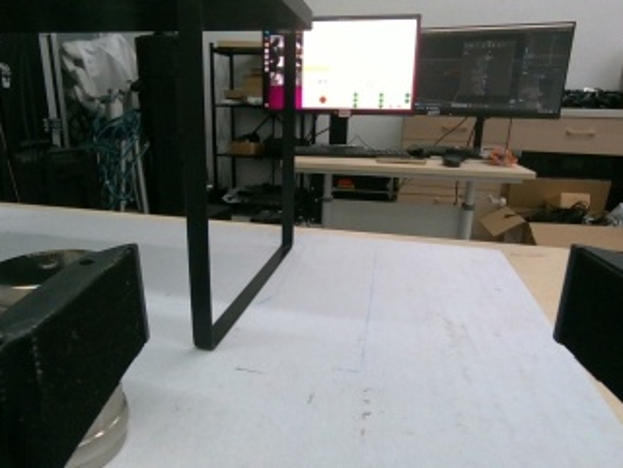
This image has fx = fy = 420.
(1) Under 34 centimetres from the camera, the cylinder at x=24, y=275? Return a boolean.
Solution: True
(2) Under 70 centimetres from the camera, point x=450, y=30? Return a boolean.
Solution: False
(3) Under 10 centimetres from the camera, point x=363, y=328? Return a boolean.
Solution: False
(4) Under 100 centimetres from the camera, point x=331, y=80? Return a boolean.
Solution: False
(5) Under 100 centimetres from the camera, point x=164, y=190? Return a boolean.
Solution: False
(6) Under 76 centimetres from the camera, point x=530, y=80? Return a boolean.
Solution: False
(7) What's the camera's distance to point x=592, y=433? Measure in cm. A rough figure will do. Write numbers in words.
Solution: Nineteen centimetres
